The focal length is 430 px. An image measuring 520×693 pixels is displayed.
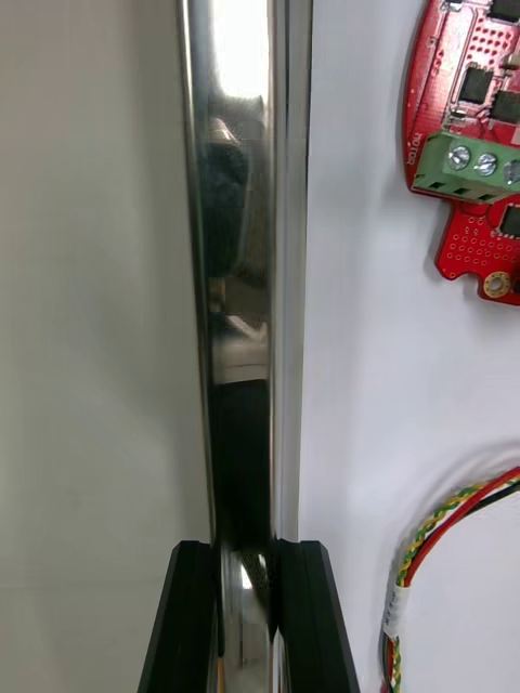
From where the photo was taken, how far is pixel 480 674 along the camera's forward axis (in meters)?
0.187

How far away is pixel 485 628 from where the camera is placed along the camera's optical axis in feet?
0.579

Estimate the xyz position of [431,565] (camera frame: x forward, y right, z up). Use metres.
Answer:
(0.161, 0.069, -0.084)

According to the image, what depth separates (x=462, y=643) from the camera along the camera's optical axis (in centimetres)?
17.9

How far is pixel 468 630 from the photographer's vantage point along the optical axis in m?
0.176

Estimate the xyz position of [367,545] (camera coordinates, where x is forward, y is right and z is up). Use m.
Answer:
(0.159, 0.044, -0.074)

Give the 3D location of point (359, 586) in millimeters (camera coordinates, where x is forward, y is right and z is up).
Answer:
(166, 42, -94)

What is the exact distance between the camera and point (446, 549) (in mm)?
159

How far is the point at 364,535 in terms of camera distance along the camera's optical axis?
157mm

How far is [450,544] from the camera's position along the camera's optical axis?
0.518 feet

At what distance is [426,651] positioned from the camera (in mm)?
179

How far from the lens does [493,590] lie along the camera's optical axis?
16.9 cm
